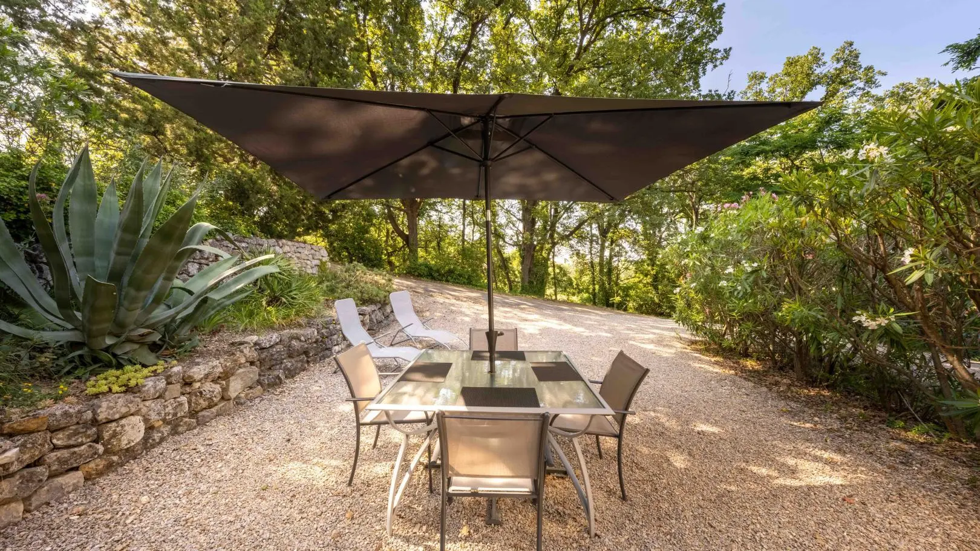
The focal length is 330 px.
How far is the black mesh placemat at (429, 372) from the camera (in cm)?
248.0
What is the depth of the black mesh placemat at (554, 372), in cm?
253.3
